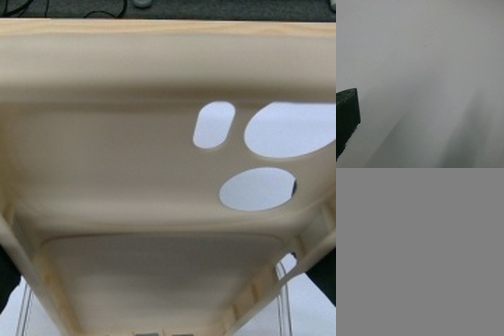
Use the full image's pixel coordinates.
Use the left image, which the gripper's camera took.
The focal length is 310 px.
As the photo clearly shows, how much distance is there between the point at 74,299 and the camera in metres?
0.108

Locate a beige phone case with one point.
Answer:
(163, 182)

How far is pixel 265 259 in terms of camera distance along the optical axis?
3.68 inches

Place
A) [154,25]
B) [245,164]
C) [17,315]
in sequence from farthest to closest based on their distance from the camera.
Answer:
[154,25]
[17,315]
[245,164]

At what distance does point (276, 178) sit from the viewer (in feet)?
0.708

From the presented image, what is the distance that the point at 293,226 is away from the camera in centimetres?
8.2

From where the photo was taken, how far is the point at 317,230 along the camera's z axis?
7.9 centimetres

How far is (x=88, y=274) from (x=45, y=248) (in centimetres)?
1.9

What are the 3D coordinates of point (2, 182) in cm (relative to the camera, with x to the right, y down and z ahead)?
(-3.5, 0.3, 6.0)

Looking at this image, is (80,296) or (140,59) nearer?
(140,59)

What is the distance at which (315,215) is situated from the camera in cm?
7.9

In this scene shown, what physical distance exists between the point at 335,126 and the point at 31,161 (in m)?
0.230

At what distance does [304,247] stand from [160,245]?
37mm

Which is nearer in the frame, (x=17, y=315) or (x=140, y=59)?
(x=140, y=59)

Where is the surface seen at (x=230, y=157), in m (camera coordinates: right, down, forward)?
(0.012, -0.002, 0.063)

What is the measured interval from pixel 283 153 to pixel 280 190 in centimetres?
2.9

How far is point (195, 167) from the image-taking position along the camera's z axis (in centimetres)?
6.4

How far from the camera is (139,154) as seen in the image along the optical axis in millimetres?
60
